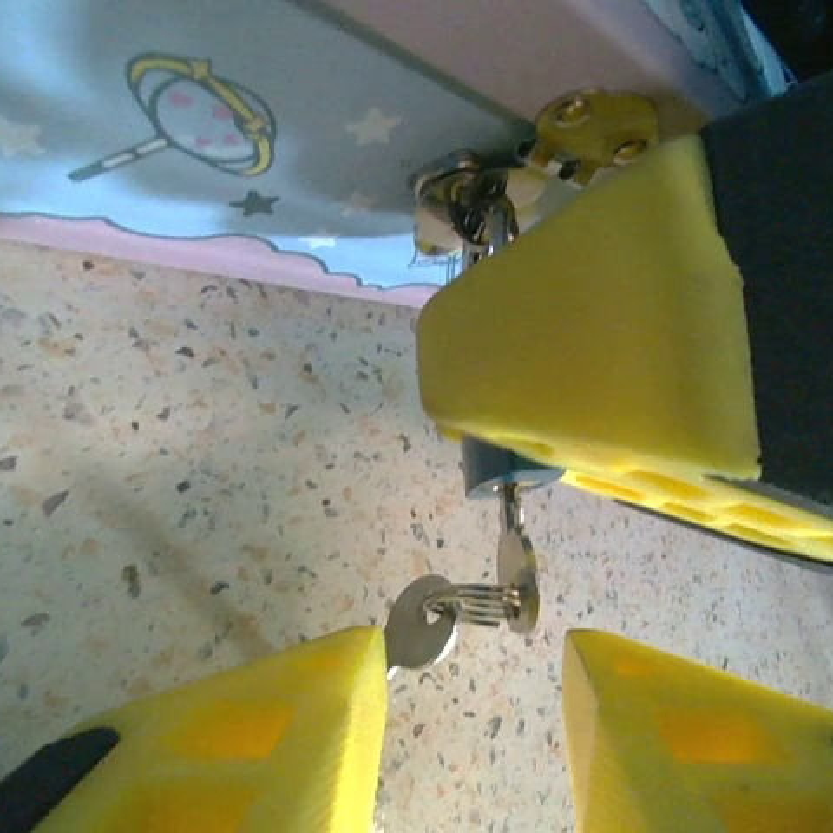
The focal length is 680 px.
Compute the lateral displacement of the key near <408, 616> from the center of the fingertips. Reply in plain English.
Something like 1.1 cm to the left.
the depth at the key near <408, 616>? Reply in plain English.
Looks like 11.5 cm.
